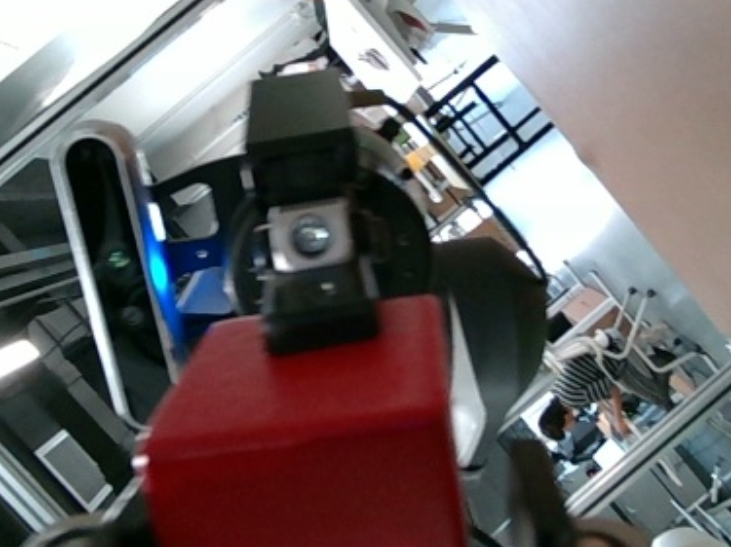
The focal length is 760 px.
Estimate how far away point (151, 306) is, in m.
0.24
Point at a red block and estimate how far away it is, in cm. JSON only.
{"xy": [303, 489], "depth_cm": 11.5}
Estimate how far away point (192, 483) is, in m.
0.11
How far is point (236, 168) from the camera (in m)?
0.23
